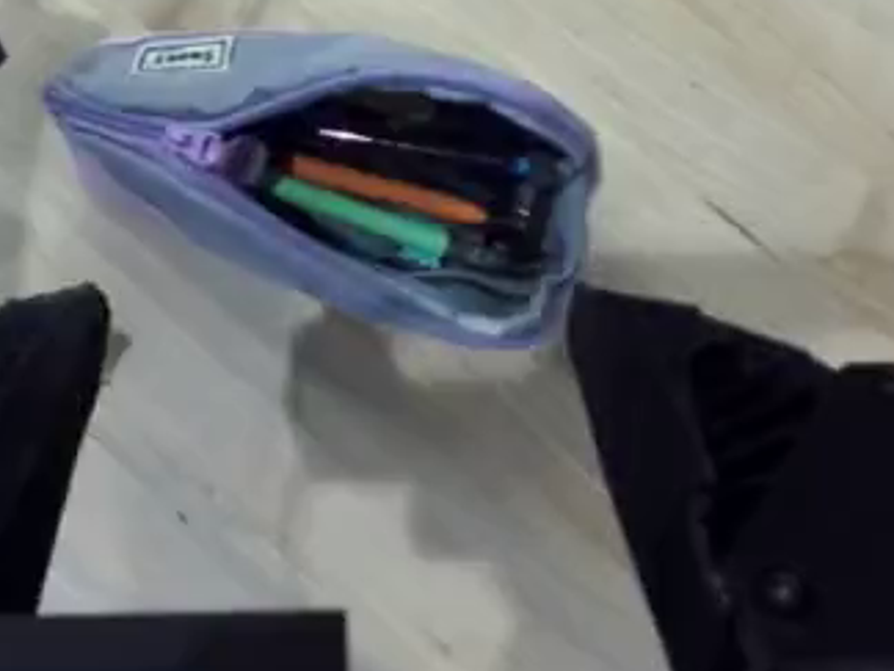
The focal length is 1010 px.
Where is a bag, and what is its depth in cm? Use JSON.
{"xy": [224, 117], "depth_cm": 34.9}
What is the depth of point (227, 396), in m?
0.44
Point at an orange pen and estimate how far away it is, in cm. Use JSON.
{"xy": [315, 172], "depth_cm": 39.4}
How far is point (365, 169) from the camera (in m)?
0.40
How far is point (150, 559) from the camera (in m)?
0.44
